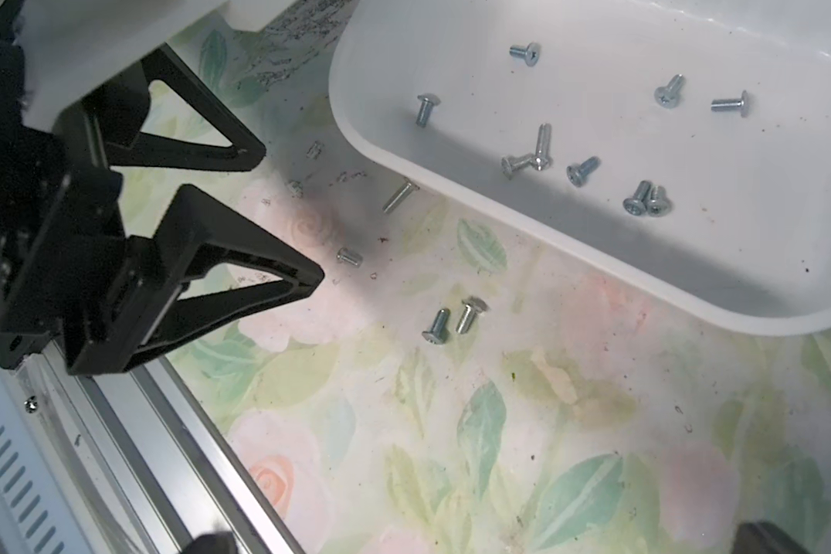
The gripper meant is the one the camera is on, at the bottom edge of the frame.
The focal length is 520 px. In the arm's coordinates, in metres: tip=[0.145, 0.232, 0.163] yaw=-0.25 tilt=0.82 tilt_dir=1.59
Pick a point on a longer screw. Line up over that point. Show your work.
Longer screw: pixel (635, 204)
Spot straight below the gripper: (564, 478)
Offset right in the image ≈ 0.042 m
Offset up in the image ≈ 0.119 m
Image right, in the arm's axes = (cos(yaw), sin(yaw)) = (cos(-0.25), sin(-0.25)) = (0.969, -0.247)
Image up, in the arm's axes = (-sin(yaw), cos(yaw)) = (0.247, 0.969)
Move = offset right × image right + offset up × image up = 0.042 × (0.969, -0.247) + 0.119 × (0.247, 0.969) = (0.070, 0.105) m
Target = tip + move = (0.145, 0.232) + (0.070, 0.105) = (0.215, 0.337) m
Distance to move = √(0.070² + 0.105²) = 0.126 m
Lined up before the move (within 0.02 m)? 0.126 ≥ 0.02, so no
